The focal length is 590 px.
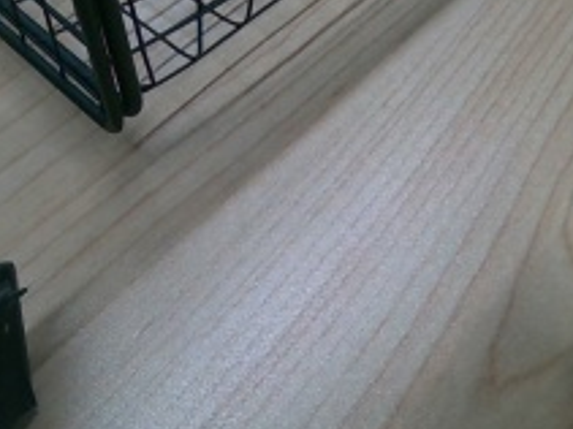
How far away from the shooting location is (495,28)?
0.138 meters

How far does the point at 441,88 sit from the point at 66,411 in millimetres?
97

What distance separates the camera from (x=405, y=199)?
0.374ft

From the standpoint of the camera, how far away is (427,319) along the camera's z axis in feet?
0.335

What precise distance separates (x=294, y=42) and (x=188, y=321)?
0.068 metres

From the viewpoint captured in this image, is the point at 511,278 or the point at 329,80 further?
the point at 329,80

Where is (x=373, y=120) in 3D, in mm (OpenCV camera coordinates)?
(17, -19, 123)

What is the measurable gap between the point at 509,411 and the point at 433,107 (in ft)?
0.204

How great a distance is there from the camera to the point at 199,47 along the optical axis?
5.10 inches

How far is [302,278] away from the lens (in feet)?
0.343

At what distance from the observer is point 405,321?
102 mm

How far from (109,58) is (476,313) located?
0.244 feet

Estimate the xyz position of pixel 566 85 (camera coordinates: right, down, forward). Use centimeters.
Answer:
(5.9, -2.7, 13.0)

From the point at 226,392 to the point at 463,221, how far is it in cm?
5.4

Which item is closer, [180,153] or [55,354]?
[55,354]

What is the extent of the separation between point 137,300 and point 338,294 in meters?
0.035

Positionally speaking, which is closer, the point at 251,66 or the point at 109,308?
the point at 109,308

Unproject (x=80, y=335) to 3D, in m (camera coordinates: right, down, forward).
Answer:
(-0.035, 0.021, 0.097)

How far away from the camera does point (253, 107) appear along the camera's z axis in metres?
0.124

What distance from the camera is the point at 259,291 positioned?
0.338ft

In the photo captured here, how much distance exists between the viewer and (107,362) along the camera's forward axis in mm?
95
